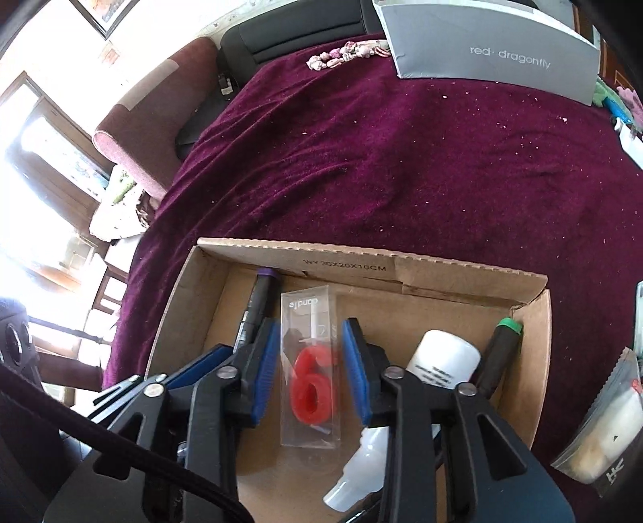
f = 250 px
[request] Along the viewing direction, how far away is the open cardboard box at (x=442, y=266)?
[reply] around 0.09 m
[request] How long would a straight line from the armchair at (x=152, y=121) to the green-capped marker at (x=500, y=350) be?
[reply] around 1.30 m
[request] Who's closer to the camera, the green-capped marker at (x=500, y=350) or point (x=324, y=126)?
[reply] the green-capped marker at (x=500, y=350)
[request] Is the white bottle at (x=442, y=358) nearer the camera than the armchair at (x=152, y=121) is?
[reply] yes
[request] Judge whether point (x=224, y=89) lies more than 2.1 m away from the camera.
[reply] no
